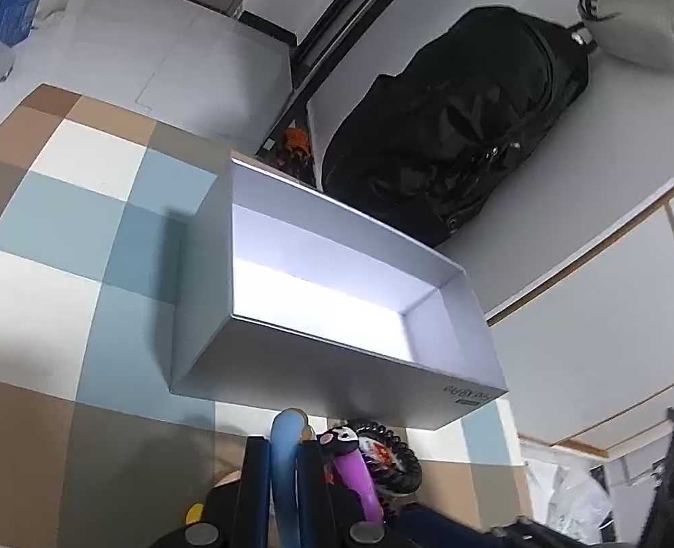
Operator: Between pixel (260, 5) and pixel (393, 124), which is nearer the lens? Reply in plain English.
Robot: Pixel (393, 124) and pixel (260, 5) differ in depth, and the closer of them is pixel (393, 124).
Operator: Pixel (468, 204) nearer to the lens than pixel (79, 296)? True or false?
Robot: false
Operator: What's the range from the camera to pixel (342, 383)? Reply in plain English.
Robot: The distance between the lens and pixel (342, 383) is 18.9 centimeters.
